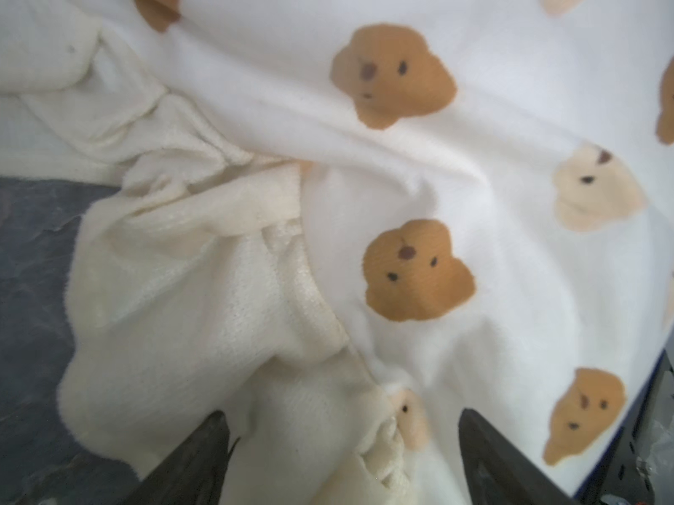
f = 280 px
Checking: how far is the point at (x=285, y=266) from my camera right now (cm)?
Approximately 10.3 cm.
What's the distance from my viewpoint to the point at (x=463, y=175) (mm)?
I'd say 90 mm.
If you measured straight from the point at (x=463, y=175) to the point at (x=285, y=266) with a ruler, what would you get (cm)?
Somewhere around 6.7 cm.
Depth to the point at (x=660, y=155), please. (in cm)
10.6 cm from the camera.
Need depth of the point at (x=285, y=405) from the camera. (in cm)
It's 10.0 cm away.
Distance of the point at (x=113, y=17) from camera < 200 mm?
yes
